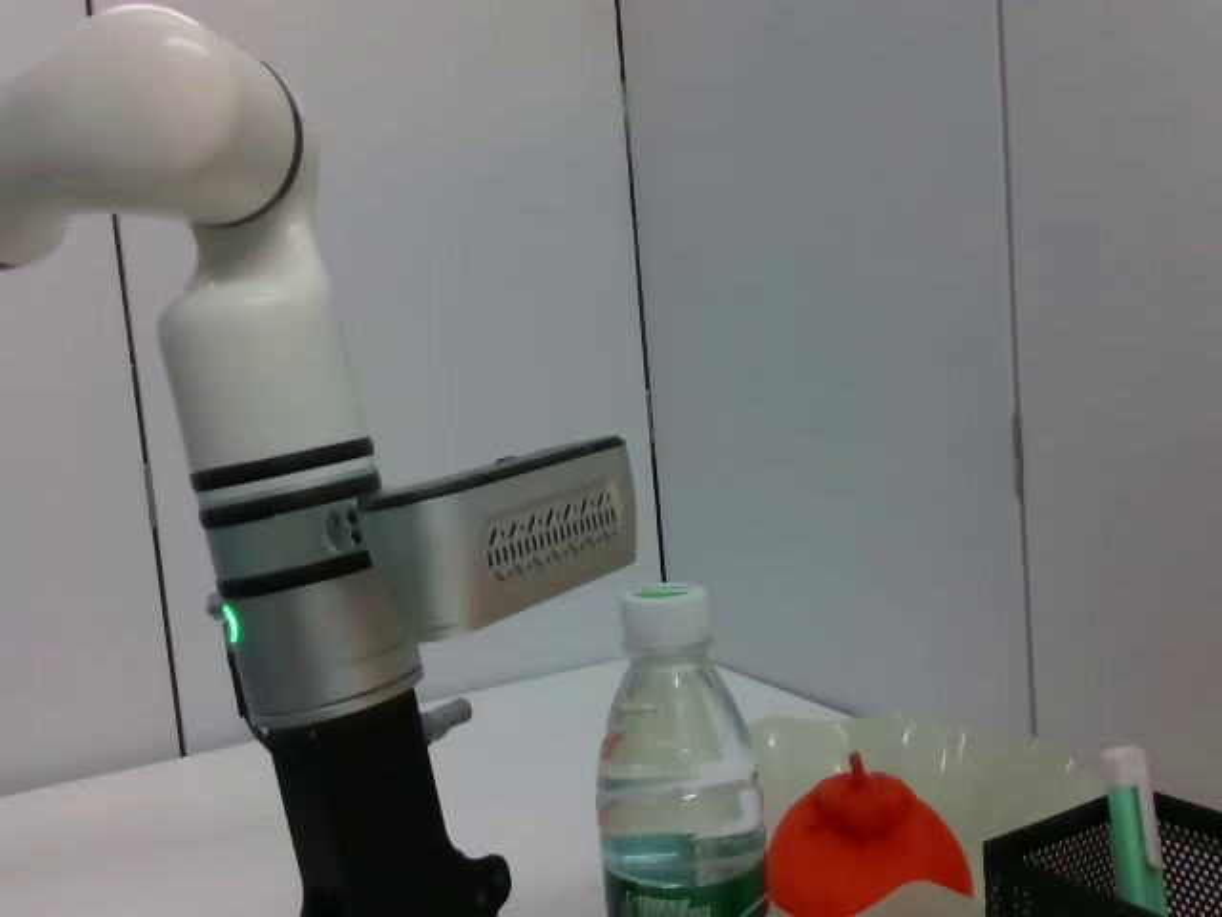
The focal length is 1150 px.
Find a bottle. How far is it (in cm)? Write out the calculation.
Pixel: (669, 784)
Edge pixels: (600, 750), (755, 750)
Size in the image = 755 - 600 = 155 px
True size: about 5.5 cm
Depth = focal length * true size / size in the image = 1150 * 5.5 / 155 = 40.8 cm
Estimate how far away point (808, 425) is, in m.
0.817
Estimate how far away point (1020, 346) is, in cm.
64.3
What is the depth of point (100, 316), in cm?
81.1
